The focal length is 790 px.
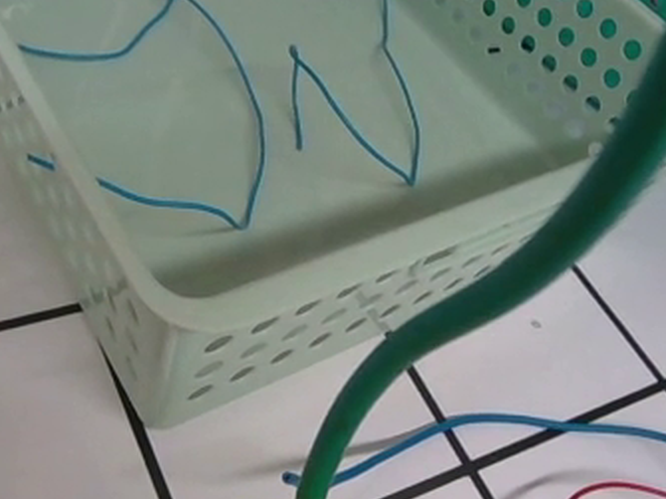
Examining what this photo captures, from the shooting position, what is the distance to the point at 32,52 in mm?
335

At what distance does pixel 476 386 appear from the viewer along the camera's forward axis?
290mm

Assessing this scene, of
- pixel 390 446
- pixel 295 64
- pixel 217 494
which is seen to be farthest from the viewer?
pixel 295 64

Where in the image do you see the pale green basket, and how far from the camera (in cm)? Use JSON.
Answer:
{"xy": [257, 319], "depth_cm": 18.3}

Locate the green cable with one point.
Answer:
[593,215]

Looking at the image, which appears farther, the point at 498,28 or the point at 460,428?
the point at 498,28

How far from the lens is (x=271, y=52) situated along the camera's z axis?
0.379 meters

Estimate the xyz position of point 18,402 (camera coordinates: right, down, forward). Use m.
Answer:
(-0.098, 0.048, 0.238)

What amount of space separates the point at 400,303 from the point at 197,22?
7.46 inches

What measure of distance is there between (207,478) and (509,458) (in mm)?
106

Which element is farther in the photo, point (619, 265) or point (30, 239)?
point (619, 265)

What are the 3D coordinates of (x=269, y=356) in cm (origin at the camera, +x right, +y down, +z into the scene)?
(-2.0, 3.3, 24.1)

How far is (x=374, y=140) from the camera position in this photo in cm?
35.9

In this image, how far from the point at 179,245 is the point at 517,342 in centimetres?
13.5

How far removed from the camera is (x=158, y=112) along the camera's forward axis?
0.333 metres

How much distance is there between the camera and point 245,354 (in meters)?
0.228

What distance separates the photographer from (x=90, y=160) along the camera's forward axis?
30.5 centimetres

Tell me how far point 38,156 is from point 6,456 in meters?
0.091

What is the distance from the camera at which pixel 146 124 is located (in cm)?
32.6
